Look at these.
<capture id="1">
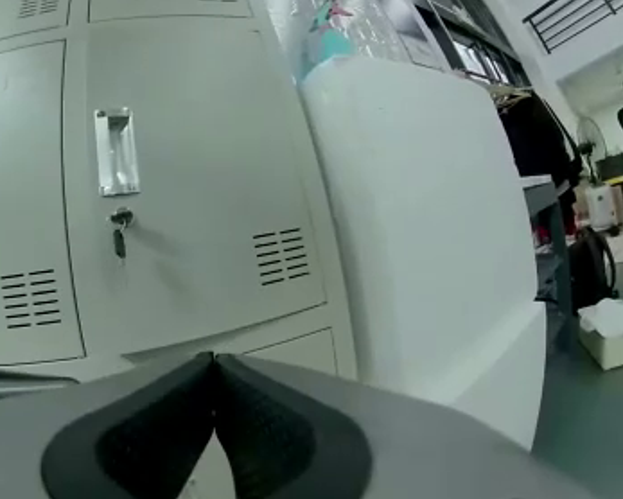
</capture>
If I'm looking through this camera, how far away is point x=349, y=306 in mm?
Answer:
Approximately 391 mm.
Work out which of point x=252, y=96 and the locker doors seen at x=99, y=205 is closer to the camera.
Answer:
The locker doors seen at x=99, y=205.
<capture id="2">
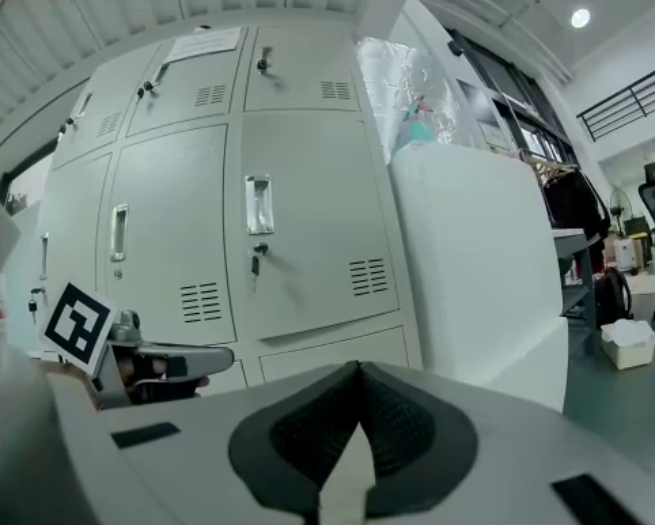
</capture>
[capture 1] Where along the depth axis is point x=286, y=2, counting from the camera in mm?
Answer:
Approximately 452 mm.
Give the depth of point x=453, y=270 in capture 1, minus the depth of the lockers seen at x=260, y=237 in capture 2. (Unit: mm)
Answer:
75 mm.
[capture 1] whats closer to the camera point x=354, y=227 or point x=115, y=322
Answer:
Point x=115, y=322.
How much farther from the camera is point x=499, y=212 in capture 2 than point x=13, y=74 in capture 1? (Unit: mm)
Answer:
216 mm.
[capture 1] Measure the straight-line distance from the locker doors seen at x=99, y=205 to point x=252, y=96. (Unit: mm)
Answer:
Approximately 250 mm.
